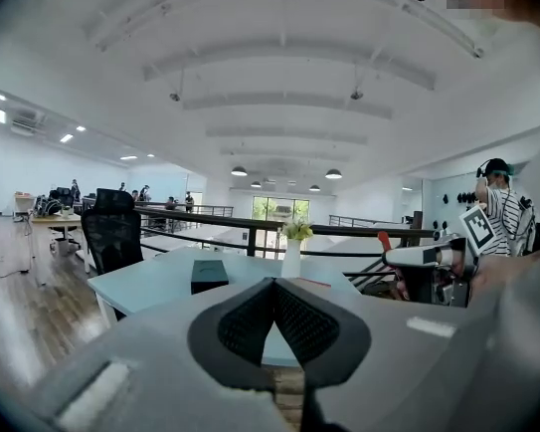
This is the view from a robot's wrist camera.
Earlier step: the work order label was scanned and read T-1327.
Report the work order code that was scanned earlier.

The scanned work order code was T-1327.

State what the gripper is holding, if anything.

Nothing

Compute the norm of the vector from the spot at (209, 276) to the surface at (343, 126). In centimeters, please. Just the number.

483

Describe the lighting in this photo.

The room is brightly lit, with daylight coming through the far windows and some ceiling lights on.

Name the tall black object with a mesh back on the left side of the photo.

It is an office chair.

